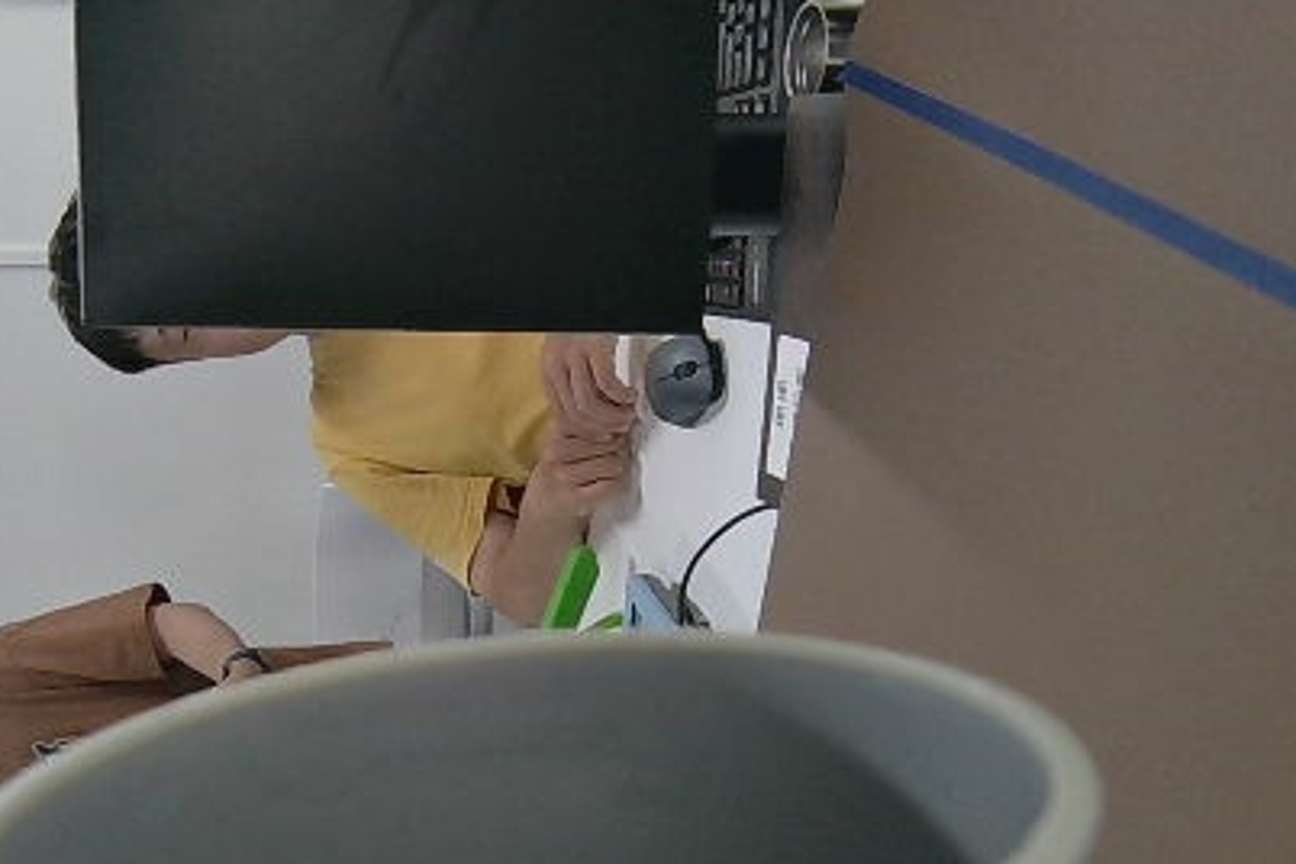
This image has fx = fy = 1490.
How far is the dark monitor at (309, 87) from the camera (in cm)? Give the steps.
Physical size ≈ 31.2 cm
Edge pixels: (78, 87), (710, 87)
Size in the image = 710 − 78 = 632 px
Depth = focal length × physical size ÷ size in the image = 1490 × 31.2 ÷ 632 = 73.6 cm
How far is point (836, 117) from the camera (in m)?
0.765
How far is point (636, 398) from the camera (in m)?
1.290
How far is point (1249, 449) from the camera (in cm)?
43.1
